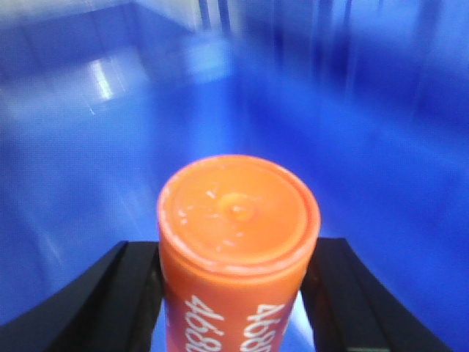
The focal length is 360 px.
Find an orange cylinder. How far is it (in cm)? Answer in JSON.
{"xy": [238, 218], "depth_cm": 9.0}
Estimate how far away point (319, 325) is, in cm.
8.8
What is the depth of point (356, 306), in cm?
8.0
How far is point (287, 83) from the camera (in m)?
0.374
